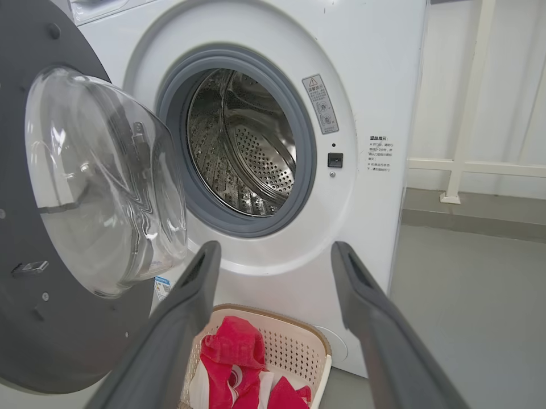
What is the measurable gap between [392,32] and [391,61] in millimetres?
30

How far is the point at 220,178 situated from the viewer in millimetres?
864

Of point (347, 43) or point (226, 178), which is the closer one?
point (347, 43)

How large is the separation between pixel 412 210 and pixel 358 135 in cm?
91.5

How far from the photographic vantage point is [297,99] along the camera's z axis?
425 millimetres

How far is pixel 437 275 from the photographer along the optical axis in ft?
2.897

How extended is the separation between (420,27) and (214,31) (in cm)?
28.7

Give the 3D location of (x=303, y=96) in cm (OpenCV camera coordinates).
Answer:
(4.4, -15.6, 41.9)

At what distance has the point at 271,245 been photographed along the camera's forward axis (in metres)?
0.547

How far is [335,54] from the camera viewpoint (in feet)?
1.201

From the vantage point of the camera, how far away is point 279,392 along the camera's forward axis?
51.6 centimetres

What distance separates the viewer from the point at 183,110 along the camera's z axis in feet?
1.941

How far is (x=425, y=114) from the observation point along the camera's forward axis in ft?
3.912

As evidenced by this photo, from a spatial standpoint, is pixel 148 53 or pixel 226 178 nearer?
pixel 148 53

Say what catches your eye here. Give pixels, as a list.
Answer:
- latch [29, 267]

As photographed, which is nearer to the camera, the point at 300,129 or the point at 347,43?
the point at 347,43

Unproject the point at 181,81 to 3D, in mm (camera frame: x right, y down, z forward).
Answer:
(-160, -213, 498)

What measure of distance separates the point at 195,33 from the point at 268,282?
0.455m
